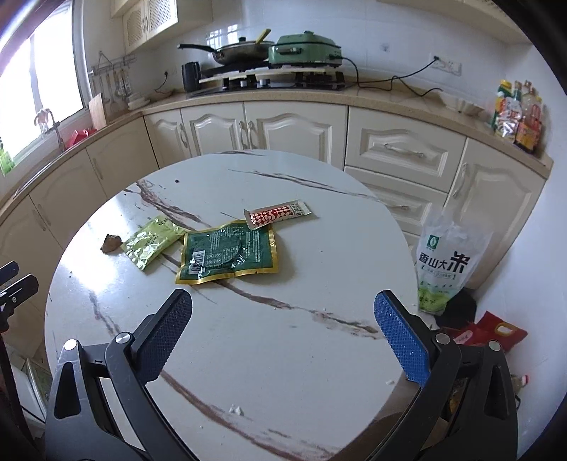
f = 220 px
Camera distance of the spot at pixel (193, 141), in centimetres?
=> about 106.1 centimetres
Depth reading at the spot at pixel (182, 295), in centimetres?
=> about 9.7 centimetres
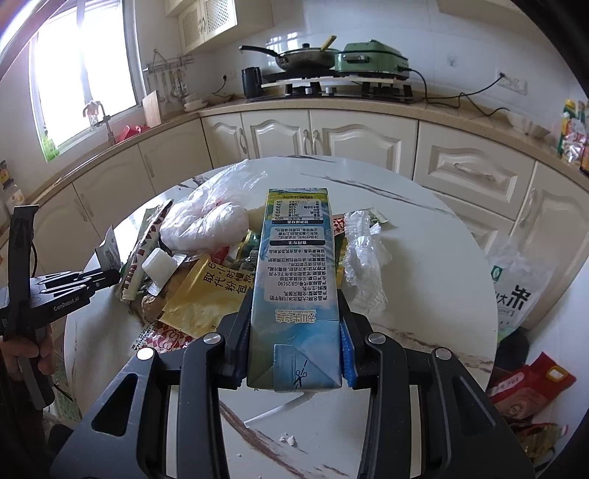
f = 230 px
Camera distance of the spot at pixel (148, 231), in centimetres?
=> about 20.9 centimetres
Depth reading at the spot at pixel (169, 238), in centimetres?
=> about 21.1 centimetres
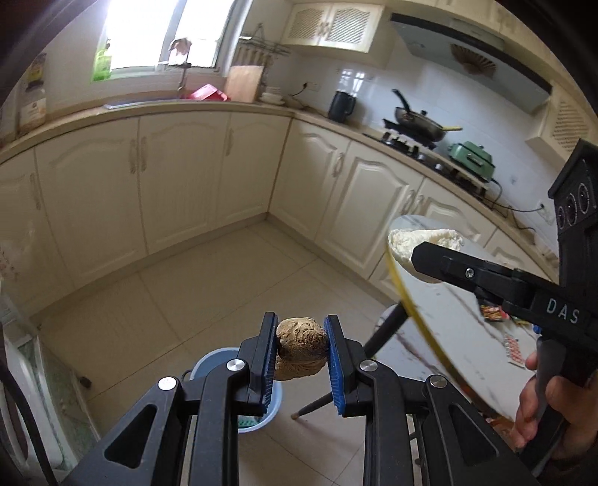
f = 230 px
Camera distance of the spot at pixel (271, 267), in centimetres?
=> about 145.9 centimetres
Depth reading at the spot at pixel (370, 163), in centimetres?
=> about 119.9 centimetres
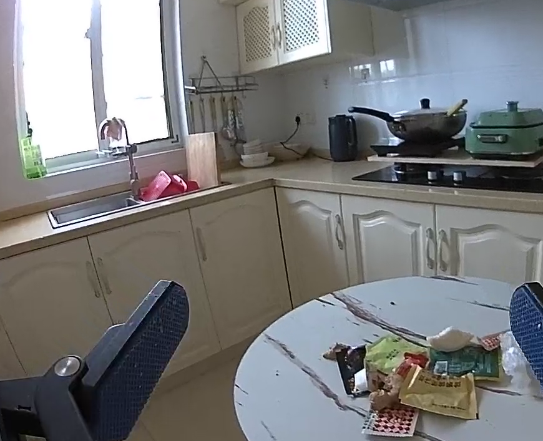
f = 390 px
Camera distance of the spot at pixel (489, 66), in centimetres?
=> about 134.8 centimetres
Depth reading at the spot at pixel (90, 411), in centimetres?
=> about 8.0 centimetres
